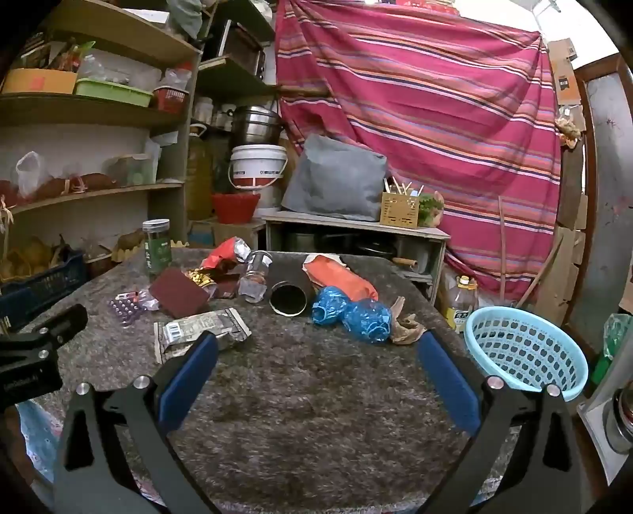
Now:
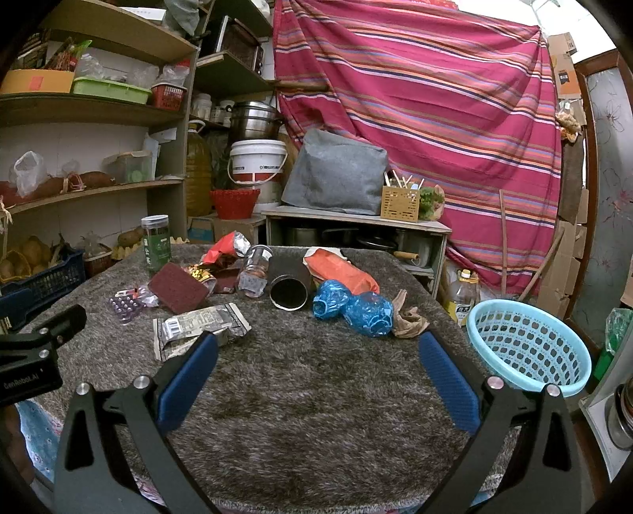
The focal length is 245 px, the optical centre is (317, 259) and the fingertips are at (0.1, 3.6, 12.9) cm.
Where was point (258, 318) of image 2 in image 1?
[257, 323]
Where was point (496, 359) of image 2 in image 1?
[492, 365]
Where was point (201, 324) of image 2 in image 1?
[201, 329]
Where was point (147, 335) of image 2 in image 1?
[147, 339]
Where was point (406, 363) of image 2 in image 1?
[403, 369]
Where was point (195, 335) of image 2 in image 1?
[196, 338]
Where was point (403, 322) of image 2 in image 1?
[401, 328]
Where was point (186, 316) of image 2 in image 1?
[186, 321]
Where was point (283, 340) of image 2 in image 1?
[282, 345]
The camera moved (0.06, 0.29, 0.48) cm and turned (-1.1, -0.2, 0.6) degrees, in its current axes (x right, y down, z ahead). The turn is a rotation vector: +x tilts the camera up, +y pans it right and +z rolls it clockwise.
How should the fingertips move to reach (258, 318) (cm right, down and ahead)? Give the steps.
Same point in image 1: (257, 323)
Lens distortion: small
Without the rotation = (257, 323) rotated by (1.1, 0.2, -0.6) degrees = (259, 319)
Parallax in x = 259 - 258 = 1 px, too small to triangulate
Depth by eye ≈ 32.7 cm
Right of the camera ≈ -8.3 cm
Down from the camera ≈ 8.2 cm
From the fingertips = (right, down, depth) - fingertips = (-8.3, 8.2, 32.7) - (0.1, 3.6, 12.9) = (-8.4, 4.6, 19.8) cm
Between the fingers? no
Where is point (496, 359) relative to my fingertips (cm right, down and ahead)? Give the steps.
Same point in image 1: (492, 365)
Lens distortion: too large to triangulate
Depth by eye ≈ 20.9 cm
Right of the camera ≈ 20.7 cm
Down from the camera ≈ 11.6 cm
From the fingertips = (right, down, depth) - fingertips = (20.7, 11.6, 20.9) - (0.1, 3.6, 12.9) = (20.6, 8.0, 8.0) cm
Between the fingers? no
